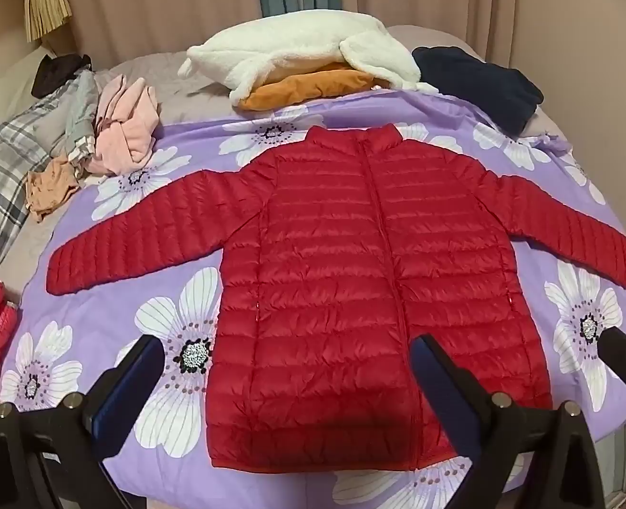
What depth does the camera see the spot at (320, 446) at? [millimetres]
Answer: 233
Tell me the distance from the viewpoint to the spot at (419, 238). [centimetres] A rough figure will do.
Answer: 37
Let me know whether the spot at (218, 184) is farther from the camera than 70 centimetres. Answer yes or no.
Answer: No.
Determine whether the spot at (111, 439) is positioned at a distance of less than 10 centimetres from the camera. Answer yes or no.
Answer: Yes.
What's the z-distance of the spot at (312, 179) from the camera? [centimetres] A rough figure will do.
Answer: 47
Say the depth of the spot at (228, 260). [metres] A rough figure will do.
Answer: 0.38
